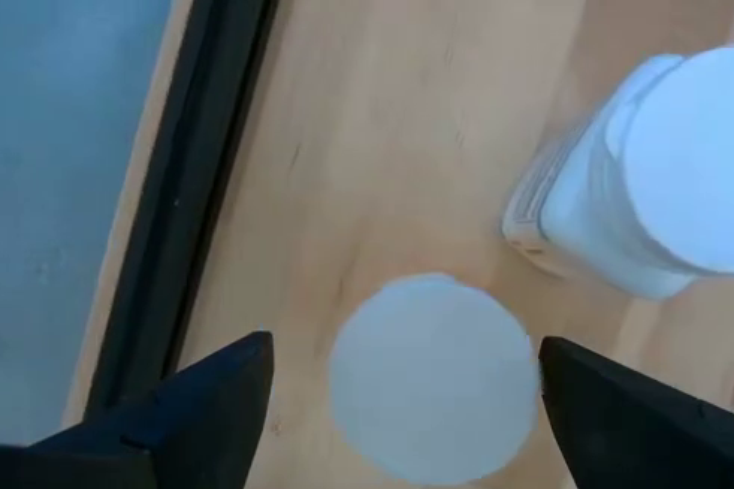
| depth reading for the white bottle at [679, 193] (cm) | 8 |
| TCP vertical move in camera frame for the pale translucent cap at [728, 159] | up |
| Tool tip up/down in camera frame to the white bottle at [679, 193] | up |
